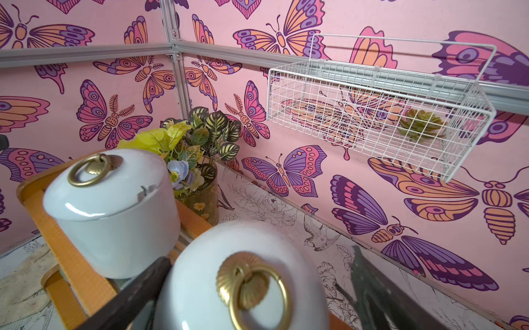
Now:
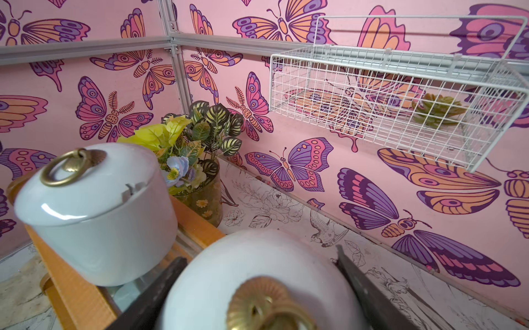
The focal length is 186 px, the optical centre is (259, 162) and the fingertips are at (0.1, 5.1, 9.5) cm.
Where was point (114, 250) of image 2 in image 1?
[125, 245]
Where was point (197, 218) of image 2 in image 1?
[198, 219]
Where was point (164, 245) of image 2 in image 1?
[167, 244]
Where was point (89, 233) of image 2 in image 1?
[105, 229]
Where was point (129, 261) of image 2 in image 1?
[136, 257]
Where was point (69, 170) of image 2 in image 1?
[91, 172]
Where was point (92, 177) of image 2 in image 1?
[112, 179]
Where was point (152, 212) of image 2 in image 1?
[160, 212]
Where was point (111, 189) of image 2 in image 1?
[128, 190]
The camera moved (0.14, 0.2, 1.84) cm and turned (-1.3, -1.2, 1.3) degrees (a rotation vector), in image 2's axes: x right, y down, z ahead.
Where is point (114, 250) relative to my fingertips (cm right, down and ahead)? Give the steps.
Same point in image 1: (125, 245)
Lens distortion: small
Corrected for the turn = (125, 245) rotated by (1.3, 1.2, -1.3) degrees = (134, 242)
Shift in x = 134 - 114 = 20 px
Pixels from centre = 134 - 259 = -125 px
Depth = (focal length * move right - pixels from centre * move ahead) / shift = (186 * 0.14 - (-125) * 1.84) / 20 = (26.04 - (-230)) / 20 = 256.04 / 20 = 12.8 cm
Right of the camera ≈ -10.0 cm
Down from the camera ≈ 5.7 cm
Offset = (right, down, depth) - fingertips = (-10.0, 5.7, 12.8) - (0.1, 5.1, 9.5) = (-10.1, 0.6, 3.3) cm
Would the fingertips close on that exact spot? no
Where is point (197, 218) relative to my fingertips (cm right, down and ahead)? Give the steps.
Same point in image 1: (198, 219)
Lens distortion: small
Corrected for the turn = (198, 219) rotated by (1.3, 1.2, -1.3) degrees = (204, 215)
Shift in x = 204 - 197 = 7 px, too small to triangulate
Depth by eye ≈ 19.1 cm
Right of the camera ≈ -6.4 cm
Down from the camera ≈ 5.4 cm
Offset = (right, down, depth) - fingertips = (-6.4, 5.4, 19.1) - (0.1, 5.1, 9.5) = (-6.5, 0.3, 9.6) cm
Would the fingertips close on that exact spot? no
